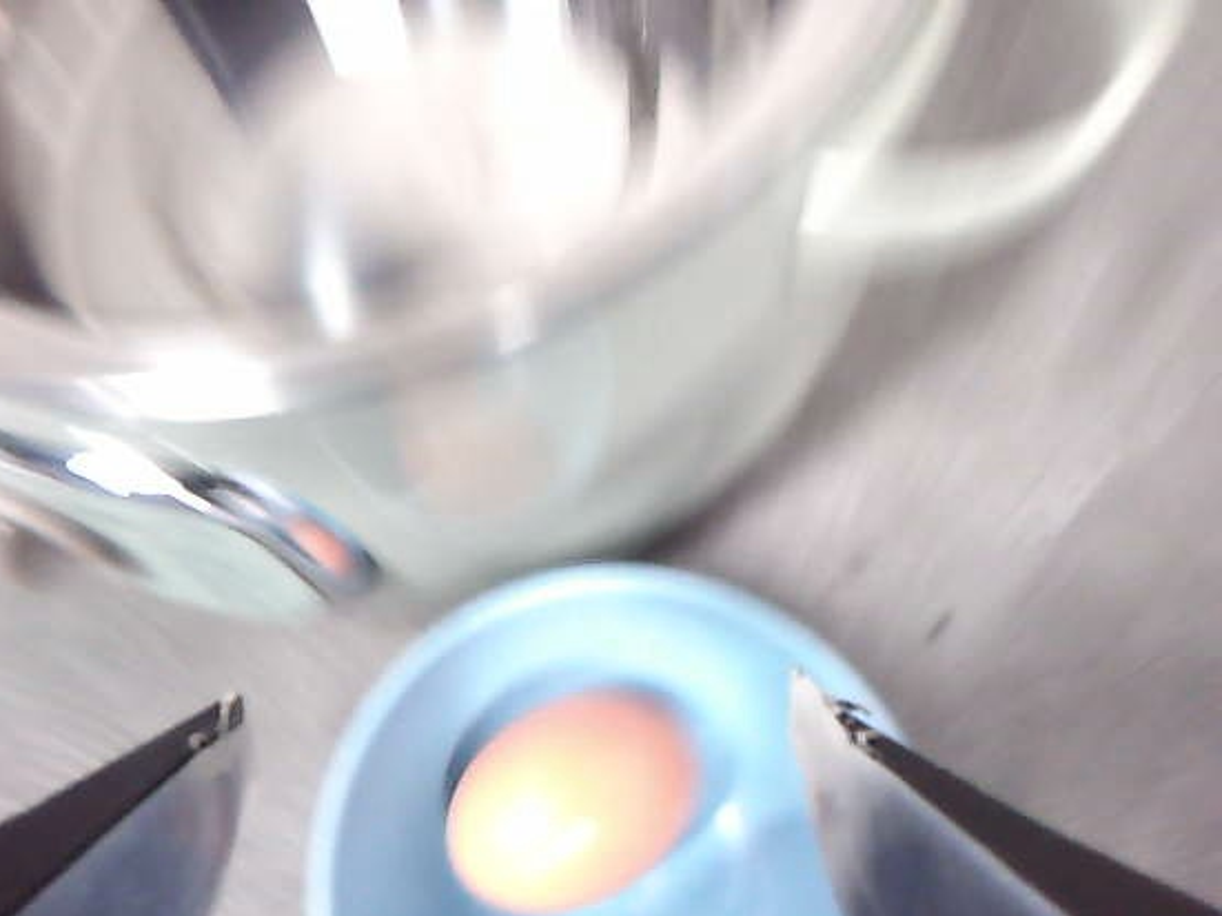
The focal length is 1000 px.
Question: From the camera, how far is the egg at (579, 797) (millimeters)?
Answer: 220 mm

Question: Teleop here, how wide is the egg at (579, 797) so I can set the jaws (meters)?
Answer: 0.045 m

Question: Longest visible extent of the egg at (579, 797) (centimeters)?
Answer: 6.2 cm

